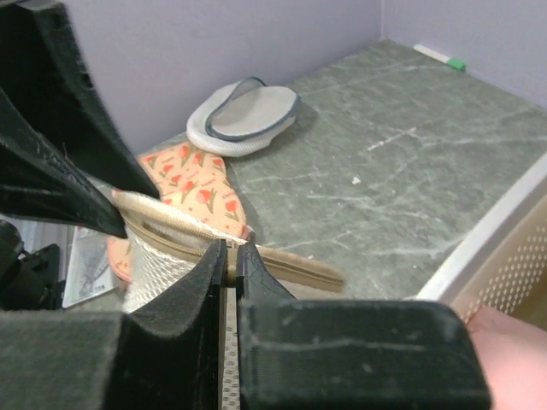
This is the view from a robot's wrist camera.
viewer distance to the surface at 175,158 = 25.0in.
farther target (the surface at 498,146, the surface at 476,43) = The surface at 476,43.
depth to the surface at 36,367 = 1.2in.
